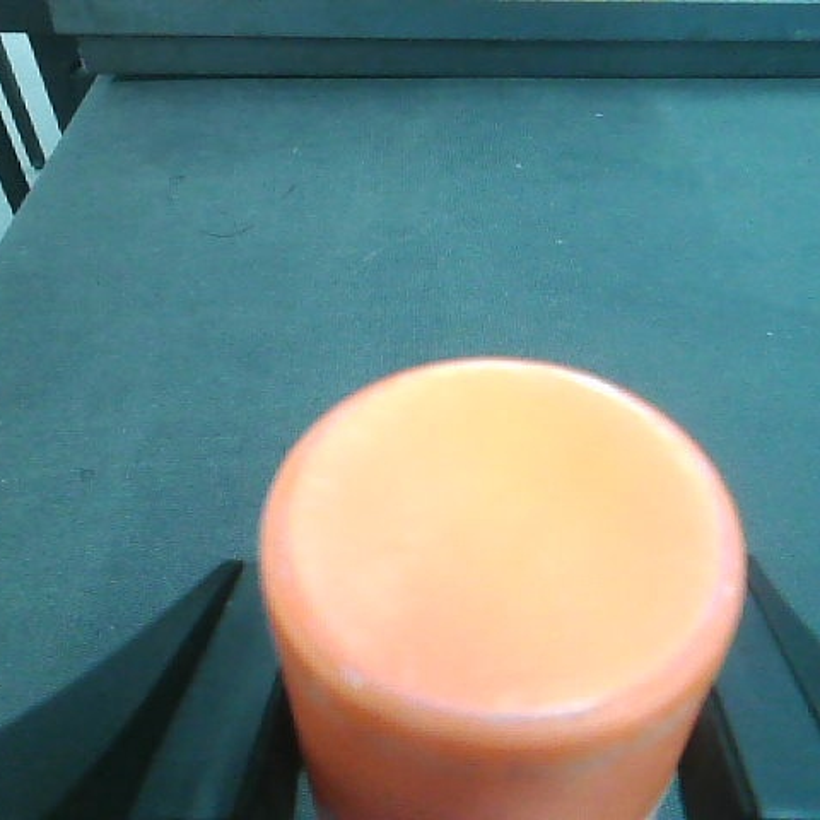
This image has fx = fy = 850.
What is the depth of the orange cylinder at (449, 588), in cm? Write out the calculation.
Physical span ≈ 4.5 cm
Edges: (263, 588), (745, 588)
Span in pixels = 745 - 263 = 482 px
Depth = focal length × physical span / span in pixels = 850 × 4.5 / 482 = 7.9 cm
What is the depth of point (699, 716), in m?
0.08
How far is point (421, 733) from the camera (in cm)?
7.1
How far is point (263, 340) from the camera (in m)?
0.57
